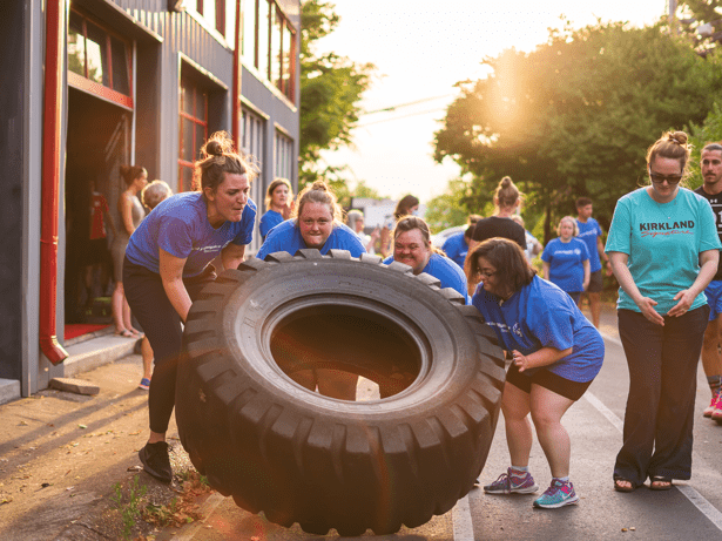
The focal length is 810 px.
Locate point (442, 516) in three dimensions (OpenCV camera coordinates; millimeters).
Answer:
(422, 1285, 4239)

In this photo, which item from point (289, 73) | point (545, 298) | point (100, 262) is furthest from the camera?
point (289, 73)

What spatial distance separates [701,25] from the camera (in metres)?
33.9

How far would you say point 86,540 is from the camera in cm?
350

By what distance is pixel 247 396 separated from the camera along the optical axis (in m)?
3.14

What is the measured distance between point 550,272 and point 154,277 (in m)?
6.97

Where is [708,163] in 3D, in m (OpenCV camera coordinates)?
(2.54, -0.78, 5.95)

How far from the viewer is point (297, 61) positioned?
21.1 m

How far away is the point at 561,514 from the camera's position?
4.27m

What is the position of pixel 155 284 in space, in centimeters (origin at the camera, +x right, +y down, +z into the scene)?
(-112, 8, 443)

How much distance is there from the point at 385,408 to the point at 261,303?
33.8 inches

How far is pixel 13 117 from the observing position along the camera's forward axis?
608 centimetres

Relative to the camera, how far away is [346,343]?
14.4 ft

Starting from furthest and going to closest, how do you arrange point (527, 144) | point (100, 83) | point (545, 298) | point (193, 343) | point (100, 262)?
point (527, 144) > point (100, 262) > point (100, 83) > point (545, 298) > point (193, 343)

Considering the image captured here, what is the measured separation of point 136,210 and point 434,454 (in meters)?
6.16

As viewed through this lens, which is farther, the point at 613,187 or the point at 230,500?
the point at 613,187

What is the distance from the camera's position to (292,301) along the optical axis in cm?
397

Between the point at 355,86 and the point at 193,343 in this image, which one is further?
the point at 355,86

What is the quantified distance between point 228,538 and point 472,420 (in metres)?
1.32

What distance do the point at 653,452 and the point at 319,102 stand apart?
22.1m

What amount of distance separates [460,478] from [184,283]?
2145 mm

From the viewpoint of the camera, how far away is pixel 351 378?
4.89 meters

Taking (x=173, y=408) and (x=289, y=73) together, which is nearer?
(x=173, y=408)
